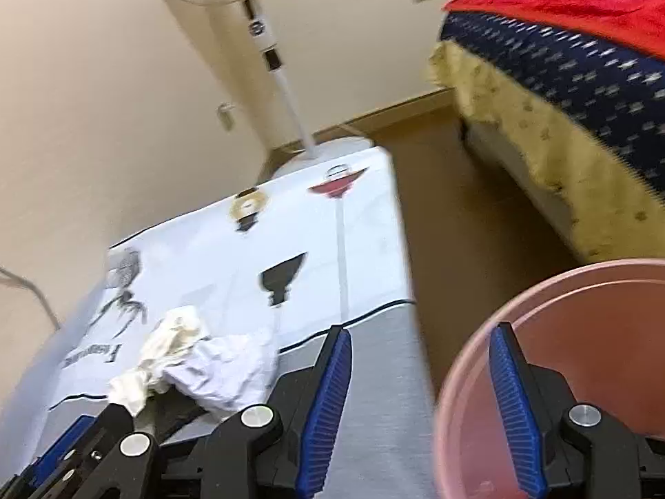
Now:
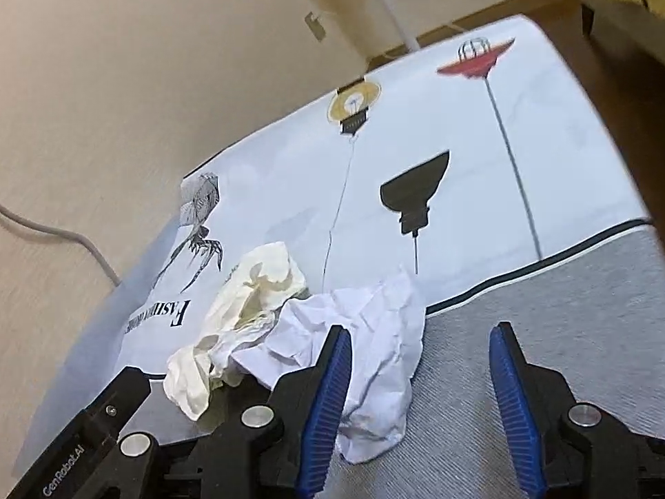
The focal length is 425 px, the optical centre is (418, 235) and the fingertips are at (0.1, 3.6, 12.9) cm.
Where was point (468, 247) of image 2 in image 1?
[307, 314]
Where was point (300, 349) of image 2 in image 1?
[207, 369]
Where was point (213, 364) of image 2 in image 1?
[151, 375]
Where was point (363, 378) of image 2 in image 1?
[236, 389]
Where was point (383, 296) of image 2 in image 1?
[254, 339]
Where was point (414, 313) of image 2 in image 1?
[271, 350]
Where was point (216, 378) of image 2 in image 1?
[152, 386]
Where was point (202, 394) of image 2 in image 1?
[140, 399]
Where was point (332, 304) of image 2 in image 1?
[225, 344]
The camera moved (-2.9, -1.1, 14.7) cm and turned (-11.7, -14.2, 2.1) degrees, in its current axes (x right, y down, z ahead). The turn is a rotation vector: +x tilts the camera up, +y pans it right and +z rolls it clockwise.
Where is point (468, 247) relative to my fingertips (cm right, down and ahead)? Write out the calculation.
Same point in image 1: (307, 314)
Lens distortion: too large to triangulate
Depth: about 21.8 cm
Right of the camera = (x - centre x) * depth / focal length = (468 - 418) * 21.8 / 425 = 2.6 cm
Down from the camera = (y - centre y) * depth / focal length = (247 - 235) * 21.8 / 425 = 0.6 cm
From the fingertips = (right, down, depth) - fingertips = (2.6, 0.6, 21.8) - (0.1, 3.6, 12.9) = (2.5, -3.0, 8.9) cm
Between the fingers? no
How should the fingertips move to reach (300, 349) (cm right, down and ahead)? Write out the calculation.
Same point in image 1: (207, 369)
Lens distortion: too large to triangulate
Depth: about 18.4 cm
Right of the camera: about -5.4 cm
Down from the camera: about 5.2 cm
From the fingertips = (right, down, depth) - fingertips = (-5.4, 5.2, 18.4) - (0.1, 3.6, 12.9) = (-5.5, 1.6, 5.5) cm
Between the fingers? no
